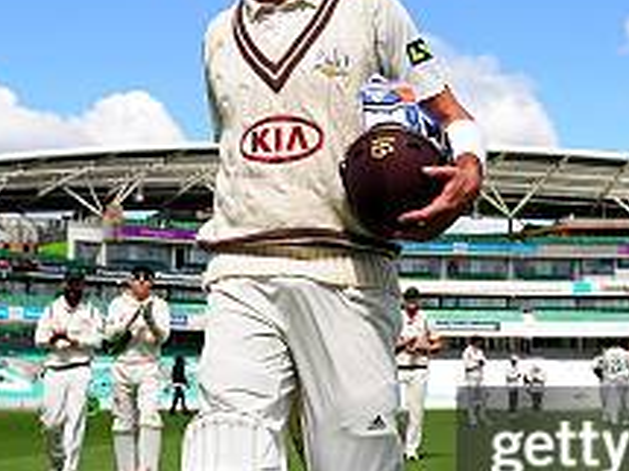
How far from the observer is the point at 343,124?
12.6 feet

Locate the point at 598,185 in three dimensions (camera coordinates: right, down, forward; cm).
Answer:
(1701, -295, 7496)

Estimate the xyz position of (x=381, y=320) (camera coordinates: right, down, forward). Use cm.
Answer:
(21, 26, 380)

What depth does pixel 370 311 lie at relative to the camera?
3756 mm

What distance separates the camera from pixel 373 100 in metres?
3.79

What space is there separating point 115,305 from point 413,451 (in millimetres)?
6652

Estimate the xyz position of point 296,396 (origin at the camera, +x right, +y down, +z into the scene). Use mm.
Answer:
(-54, 493, 3783)

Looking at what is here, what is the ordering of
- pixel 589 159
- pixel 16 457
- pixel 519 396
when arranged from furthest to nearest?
1. pixel 589 159
2. pixel 519 396
3. pixel 16 457

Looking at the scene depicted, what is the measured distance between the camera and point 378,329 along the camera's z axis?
12.4 feet

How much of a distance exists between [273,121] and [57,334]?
33.5 ft

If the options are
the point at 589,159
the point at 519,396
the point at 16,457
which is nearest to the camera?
the point at 16,457

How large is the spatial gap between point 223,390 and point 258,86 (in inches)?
38.3

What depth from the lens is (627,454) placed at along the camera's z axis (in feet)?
44.9

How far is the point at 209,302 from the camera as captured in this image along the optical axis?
12.5ft

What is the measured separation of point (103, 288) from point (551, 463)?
210ft

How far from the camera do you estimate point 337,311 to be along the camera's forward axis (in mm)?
3687

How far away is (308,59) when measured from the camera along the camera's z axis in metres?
3.87

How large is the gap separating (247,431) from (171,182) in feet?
233

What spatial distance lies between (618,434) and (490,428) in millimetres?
4031

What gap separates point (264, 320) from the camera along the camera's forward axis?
368 cm

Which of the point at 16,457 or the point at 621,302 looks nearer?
the point at 16,457

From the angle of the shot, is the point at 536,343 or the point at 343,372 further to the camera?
the point at 536,343

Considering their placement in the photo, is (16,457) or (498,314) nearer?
(16,457)
